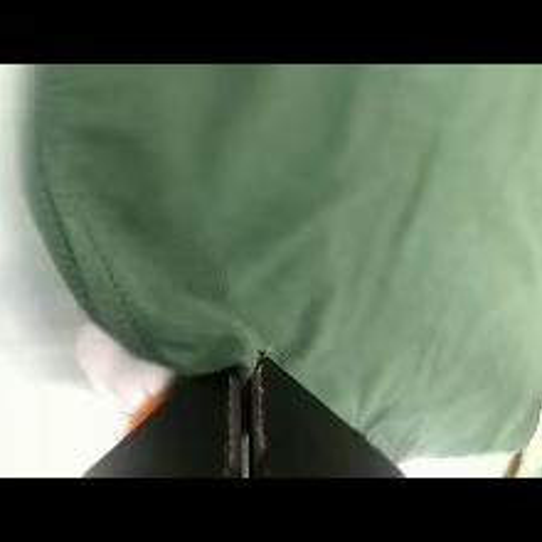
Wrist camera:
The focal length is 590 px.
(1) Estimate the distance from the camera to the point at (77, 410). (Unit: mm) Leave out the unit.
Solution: 169
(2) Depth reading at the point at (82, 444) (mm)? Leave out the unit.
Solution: 175
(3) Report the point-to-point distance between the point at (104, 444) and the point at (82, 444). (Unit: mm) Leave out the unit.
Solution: 8
